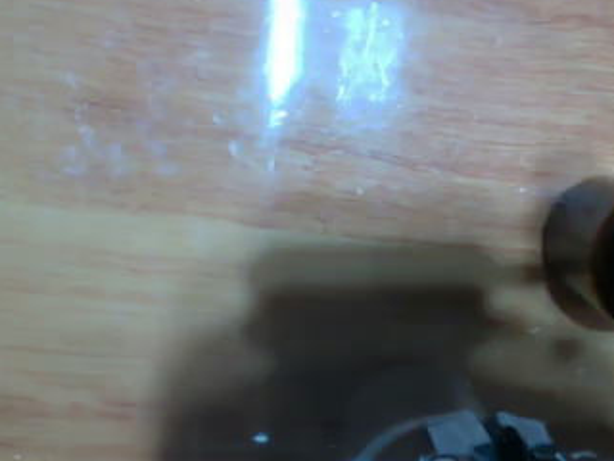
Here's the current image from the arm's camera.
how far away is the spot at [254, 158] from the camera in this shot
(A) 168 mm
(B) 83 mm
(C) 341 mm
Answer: C
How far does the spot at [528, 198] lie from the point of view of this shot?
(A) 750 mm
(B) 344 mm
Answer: B
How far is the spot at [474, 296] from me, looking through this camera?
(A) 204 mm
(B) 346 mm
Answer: B
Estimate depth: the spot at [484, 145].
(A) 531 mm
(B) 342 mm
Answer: B
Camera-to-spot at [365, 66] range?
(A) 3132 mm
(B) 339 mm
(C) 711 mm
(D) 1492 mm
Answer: B
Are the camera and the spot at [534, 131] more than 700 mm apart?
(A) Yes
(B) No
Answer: B
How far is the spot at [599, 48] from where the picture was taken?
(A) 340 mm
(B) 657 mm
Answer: A
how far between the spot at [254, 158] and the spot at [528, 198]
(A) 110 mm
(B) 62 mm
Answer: A
